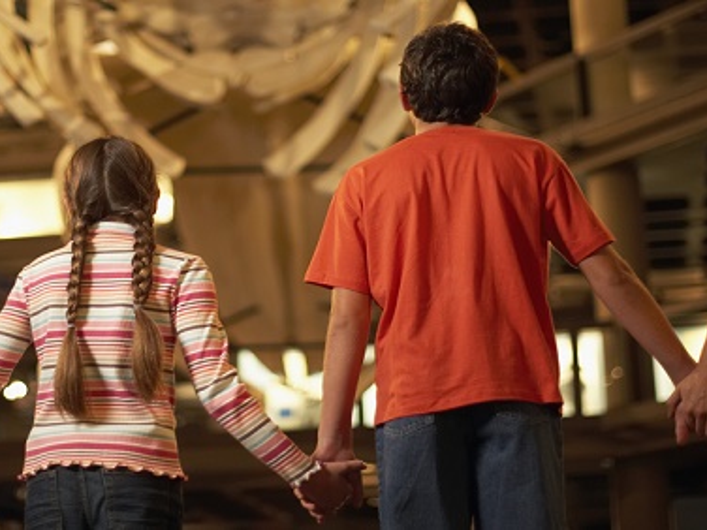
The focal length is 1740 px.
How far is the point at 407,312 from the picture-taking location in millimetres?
2550

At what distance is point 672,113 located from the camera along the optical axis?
1051 cm

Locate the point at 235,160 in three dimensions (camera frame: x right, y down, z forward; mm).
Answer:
(-513, -455, 7599)

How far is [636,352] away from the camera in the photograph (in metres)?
10.2

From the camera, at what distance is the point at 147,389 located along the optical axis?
264 cm

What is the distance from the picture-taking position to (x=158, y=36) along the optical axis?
5.92 m

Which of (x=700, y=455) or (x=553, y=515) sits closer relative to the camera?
(x=553, y=515)

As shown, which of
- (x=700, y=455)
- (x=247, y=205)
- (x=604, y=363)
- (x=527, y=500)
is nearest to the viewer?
(x=527, y=500)

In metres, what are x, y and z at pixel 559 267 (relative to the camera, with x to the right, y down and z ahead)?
(1.31, 0.02, 11.16)

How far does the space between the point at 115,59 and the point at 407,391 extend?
6.10 meters

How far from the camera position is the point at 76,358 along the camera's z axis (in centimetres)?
264

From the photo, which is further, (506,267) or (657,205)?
(657,205)

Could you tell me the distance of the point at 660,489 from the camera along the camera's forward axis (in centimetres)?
1086

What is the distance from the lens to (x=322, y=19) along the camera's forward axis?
589 cm

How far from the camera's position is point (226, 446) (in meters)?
9.81

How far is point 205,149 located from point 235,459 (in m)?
2.88

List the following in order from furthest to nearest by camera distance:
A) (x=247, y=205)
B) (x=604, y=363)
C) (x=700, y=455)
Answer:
(x=700, y=455) → (x=604, y=363) → (x=247, y=205)

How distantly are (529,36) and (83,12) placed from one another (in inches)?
300

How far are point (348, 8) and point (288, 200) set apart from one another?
207 centimetres

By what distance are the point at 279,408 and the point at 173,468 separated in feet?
18.5

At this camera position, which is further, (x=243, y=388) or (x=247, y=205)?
(x=247, y=205)

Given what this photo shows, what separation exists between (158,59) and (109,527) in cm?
354

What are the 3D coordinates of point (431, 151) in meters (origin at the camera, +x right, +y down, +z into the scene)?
(0.12, -0.17, 2.65)
